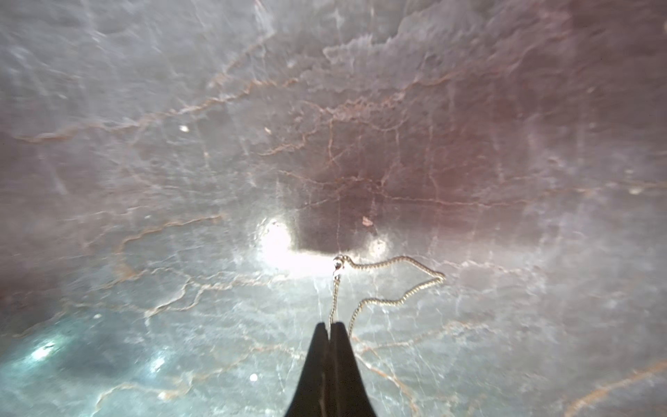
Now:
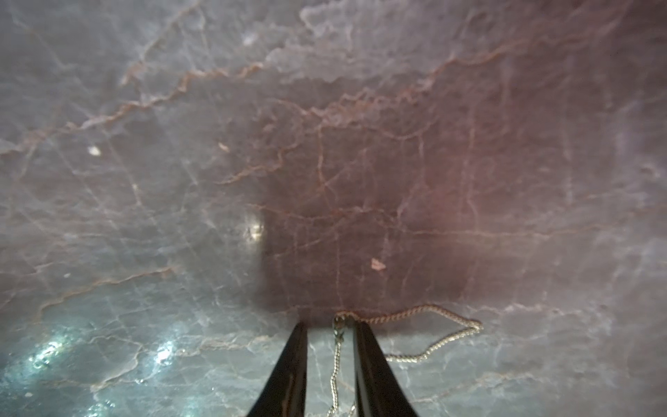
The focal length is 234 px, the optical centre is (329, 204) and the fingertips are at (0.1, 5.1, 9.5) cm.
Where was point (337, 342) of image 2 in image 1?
[335, 284]
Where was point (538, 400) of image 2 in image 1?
[494, 351]
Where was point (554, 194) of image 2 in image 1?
[490, 175]
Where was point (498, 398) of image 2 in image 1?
[462, 346]
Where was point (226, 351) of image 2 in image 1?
[251, 287]
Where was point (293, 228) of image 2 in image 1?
[309, 190]
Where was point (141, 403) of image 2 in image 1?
[181, 331]
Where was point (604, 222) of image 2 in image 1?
[528, 198]
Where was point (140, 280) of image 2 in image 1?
[197, 223]
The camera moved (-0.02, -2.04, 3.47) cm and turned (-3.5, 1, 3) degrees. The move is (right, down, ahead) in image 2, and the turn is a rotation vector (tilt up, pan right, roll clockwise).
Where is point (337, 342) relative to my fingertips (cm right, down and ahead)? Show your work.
Same point in image 1: (335, 284)
Lens distortion: small
Corrected for the turn = (335, 284) rotated by (3.5, -1, -3) degrees = (335, 268)
Parallax in y = 268 - 342 = -74 px
Pixels from centre = 268 - 204 = 64 px
Depth = (focal length · move down - pixels from centre · move ahead) / parallax = (234 · (-2.04) - 64 · 3.47) / (-74) = (-477.36 - 222.08) / (-74) = -699.44 / (-74) = 9.5 cm
Right of the camera ≈ 0.3 cm
Down from the camera ≈ 5.2 cm
Offset = (right, down, depth) - fingertips = (0.3, 5.2, 9.5) - (0.1, 5.1, 9.5) = (0.2, 0.1, 0.0) cm
Would the fingertips close on that exact spot? yes
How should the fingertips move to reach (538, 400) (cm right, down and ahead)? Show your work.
Same point in image 1: (494, 351)
Lens distortion: small
Corrected for the turn = (494, 351) rotated by (3.5, -1, -3) degrees = (489, 322)
Parallax in y = 322 - 400 = -78 px
Pixels from centre = 322 - 204 = 118 px
Depth = (focal length · move down - pixels from centre · move ahead) / parallax = (234 · (-2.04) - 118 · 3.47) / (-78) = (-477.36 - 409.46) / (-78) = -886.82 / (-78) = 11.4 cm
Right of the camera ≈ 10.2 cm
Down from the camera ≈ 9.0 cm
Offset = (right, down, depth) - fingertips = (10.2, 9.0, 11.4) - (0.1, 5.1, 9.5) = (10.1, 3.9, 1.9) cm
Would the fingertips close on that exact spot? no
